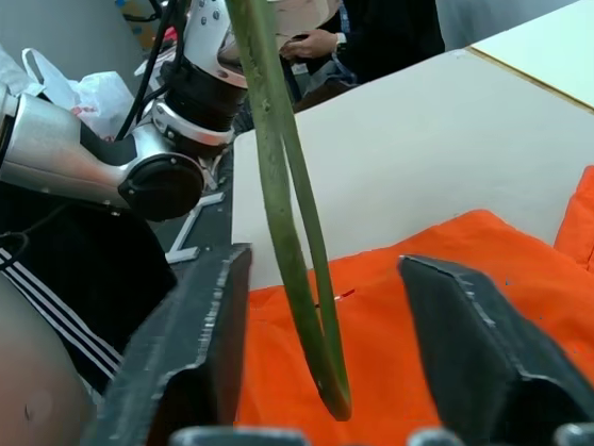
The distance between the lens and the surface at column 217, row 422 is 2.4 in.
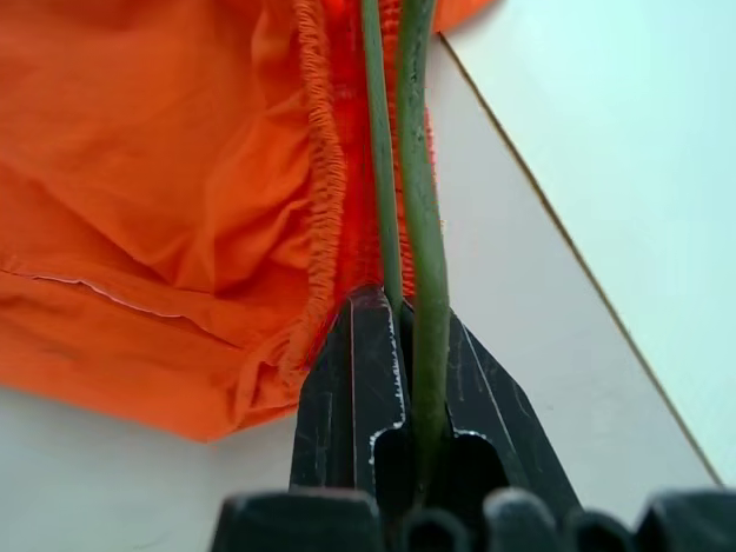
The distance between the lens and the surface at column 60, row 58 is 7.4 in.
